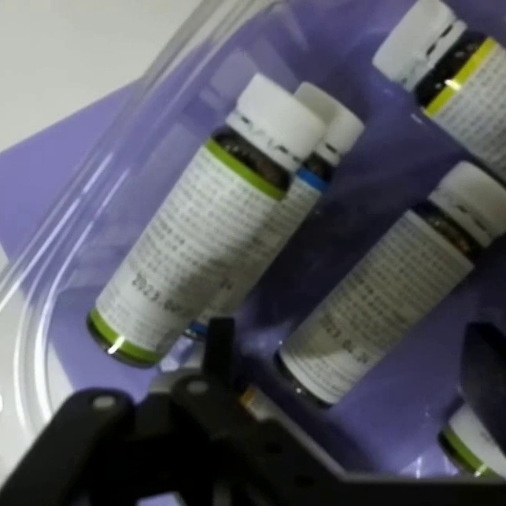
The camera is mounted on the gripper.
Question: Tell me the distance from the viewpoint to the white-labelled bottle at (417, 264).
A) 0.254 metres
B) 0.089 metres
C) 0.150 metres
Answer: C

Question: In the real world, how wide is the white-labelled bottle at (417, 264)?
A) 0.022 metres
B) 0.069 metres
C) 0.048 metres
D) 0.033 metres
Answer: A

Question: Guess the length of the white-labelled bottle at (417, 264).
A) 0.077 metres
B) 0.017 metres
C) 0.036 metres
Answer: A

